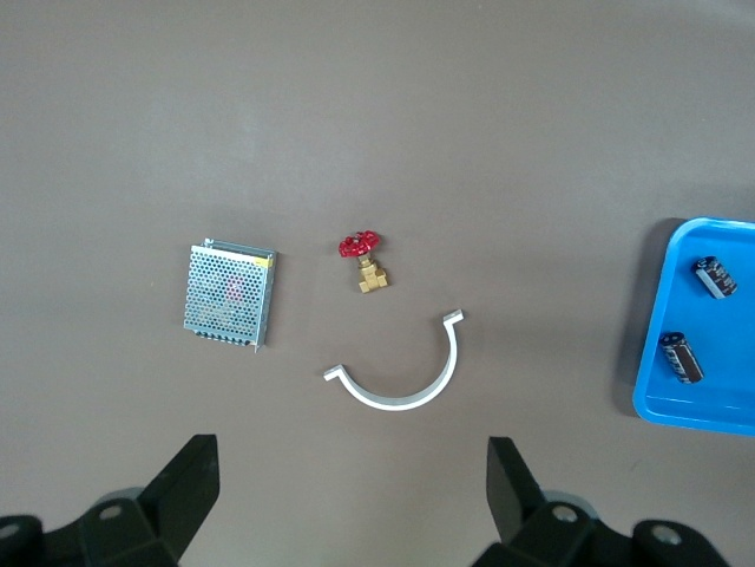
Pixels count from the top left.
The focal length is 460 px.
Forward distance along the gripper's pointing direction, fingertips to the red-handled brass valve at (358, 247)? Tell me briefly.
That'd be 396 mm.
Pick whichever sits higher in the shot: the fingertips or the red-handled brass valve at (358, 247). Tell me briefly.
The red-handled brass valve at (358, 247) is higher in the shot.
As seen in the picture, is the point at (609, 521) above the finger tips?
No.
